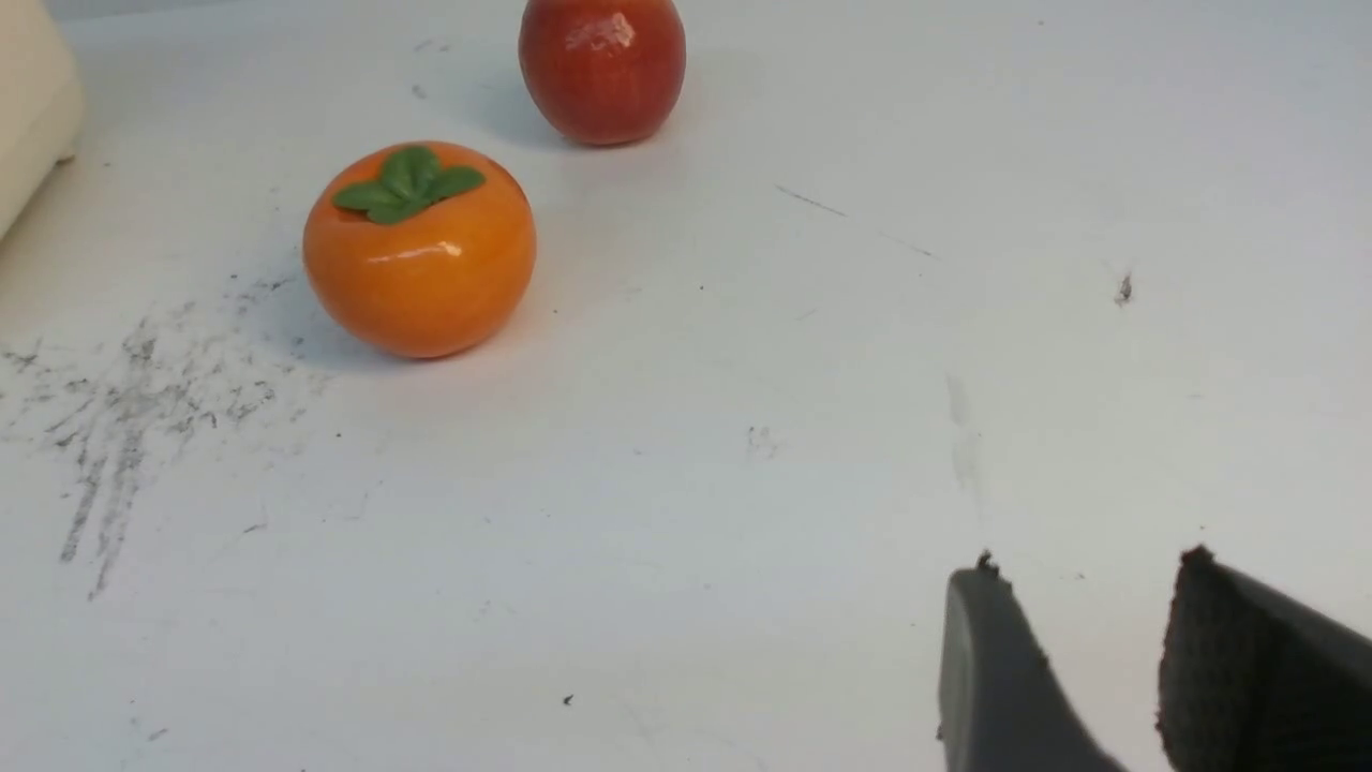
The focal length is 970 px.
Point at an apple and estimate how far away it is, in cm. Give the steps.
Position in the image: (602, 46)
Endpoints: (522, 72), (684, 72)
Apparent size = 684 − 522 = 162 px
Actual size ≈ 7.5 cm
Distance from the camera = focal length × actual size / apparent size = 970 × 7.5 / 162 = 44.9 cm
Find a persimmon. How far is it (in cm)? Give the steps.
Position in the image: (421, 242)
Endpoints: (320, 196), (521, 297)
Apparent size = √((521 − 320)² + (297 − 196)²) = 225 px
Actual size ≈ 8.1 cm
Distance from the camera = focal length × actual size / apparent size = 970 × 8.1 / 225 = 34.9 cm
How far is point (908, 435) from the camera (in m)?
0.315
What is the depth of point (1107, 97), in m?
0.466
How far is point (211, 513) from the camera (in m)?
0.320
